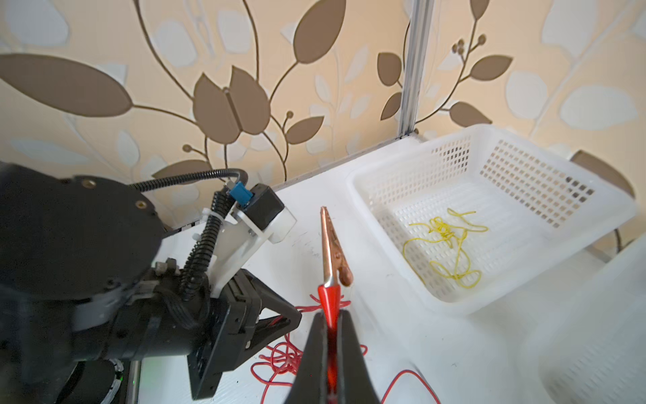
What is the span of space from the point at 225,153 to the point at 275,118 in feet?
0.459

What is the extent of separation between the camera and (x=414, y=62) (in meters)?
0.587

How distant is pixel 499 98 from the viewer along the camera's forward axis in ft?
1.506

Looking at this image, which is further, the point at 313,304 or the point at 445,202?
the point at 445,202

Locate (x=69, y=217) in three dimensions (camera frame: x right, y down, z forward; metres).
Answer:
(-0.114, 0.009, 0.098)

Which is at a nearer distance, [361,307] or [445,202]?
[361,307]

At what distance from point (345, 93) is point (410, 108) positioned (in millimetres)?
220

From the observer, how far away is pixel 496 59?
439 mm

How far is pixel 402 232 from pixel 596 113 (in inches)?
13.21

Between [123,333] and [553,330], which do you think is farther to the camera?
[553,330]

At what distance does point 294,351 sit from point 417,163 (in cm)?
37.2

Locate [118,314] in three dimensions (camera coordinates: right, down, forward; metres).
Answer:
(-0.131, 0.068, 0.139)

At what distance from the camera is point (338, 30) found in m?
0.483

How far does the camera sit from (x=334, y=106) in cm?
58.4

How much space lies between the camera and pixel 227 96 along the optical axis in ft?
1.508

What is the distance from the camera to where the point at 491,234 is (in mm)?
414

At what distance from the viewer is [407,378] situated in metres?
0.291

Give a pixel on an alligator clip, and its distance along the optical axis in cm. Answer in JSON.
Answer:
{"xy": [330, 244], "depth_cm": 10.2}
